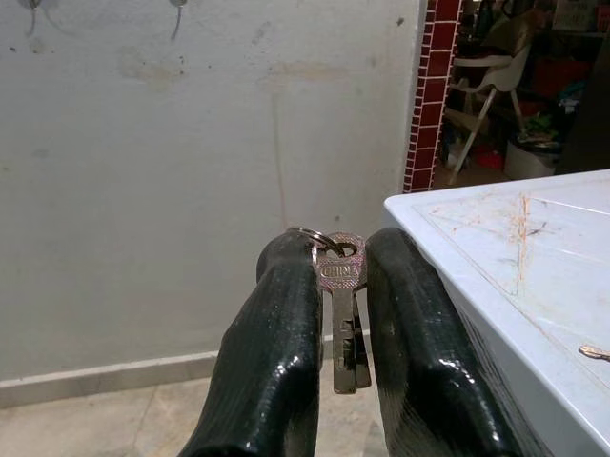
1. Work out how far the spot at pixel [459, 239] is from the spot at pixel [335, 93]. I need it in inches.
Roughly 20 in.
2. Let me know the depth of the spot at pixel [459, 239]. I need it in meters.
Roughly 0.39 m.
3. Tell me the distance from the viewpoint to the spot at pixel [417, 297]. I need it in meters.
Roughly 0.07 m.
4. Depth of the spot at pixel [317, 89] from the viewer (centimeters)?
Roughly 80 cm.
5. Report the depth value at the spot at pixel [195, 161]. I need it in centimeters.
Roughly 83 cm.
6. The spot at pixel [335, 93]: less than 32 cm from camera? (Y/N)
N.
